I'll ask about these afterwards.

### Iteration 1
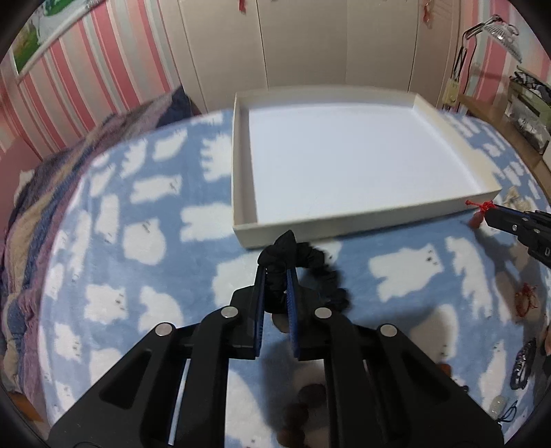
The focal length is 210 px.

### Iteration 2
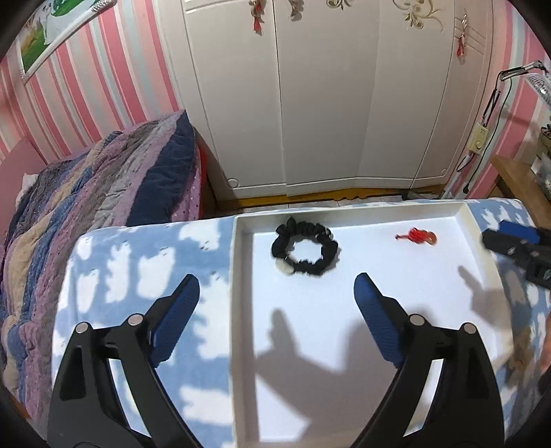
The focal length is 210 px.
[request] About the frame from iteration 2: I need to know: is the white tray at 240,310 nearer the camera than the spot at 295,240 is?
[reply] Yep
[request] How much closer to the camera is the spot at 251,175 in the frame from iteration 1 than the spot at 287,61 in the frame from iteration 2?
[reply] 405 millimetres
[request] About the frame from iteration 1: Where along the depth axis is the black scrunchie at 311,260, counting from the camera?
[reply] About 137 millimetres
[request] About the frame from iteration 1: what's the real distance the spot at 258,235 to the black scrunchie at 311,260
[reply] About 43 millimetres
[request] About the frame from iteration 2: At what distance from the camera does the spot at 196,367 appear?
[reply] About 162 millimetres
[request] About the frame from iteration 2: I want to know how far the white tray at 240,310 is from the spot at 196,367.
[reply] About 79 millimetres
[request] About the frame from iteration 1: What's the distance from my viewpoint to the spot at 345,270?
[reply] About 162 millimetres
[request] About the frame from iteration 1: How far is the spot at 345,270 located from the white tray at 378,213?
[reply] About 52 millimetres
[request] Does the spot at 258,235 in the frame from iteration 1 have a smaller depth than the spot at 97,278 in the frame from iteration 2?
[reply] Yep
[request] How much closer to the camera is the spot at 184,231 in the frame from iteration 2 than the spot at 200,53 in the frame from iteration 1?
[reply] 417 millimetres
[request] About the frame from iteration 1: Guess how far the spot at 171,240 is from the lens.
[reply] About 185 millimetres
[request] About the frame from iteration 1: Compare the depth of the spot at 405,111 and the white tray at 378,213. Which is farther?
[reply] The spot at 405,111
